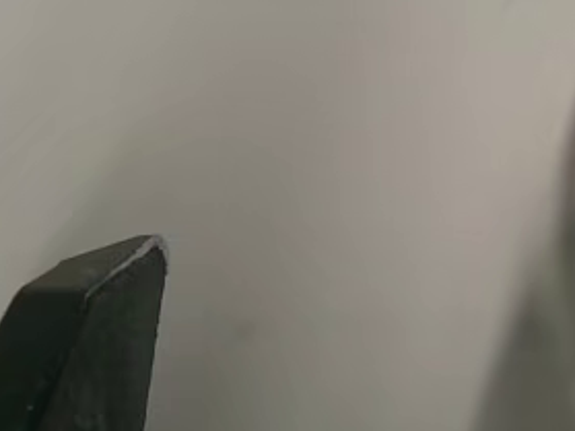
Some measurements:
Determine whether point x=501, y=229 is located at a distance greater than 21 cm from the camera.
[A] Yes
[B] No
B
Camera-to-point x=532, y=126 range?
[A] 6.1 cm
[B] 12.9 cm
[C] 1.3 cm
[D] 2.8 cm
B
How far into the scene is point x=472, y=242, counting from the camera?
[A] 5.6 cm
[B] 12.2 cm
B
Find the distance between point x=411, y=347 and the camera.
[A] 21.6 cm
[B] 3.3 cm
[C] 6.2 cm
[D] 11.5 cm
D
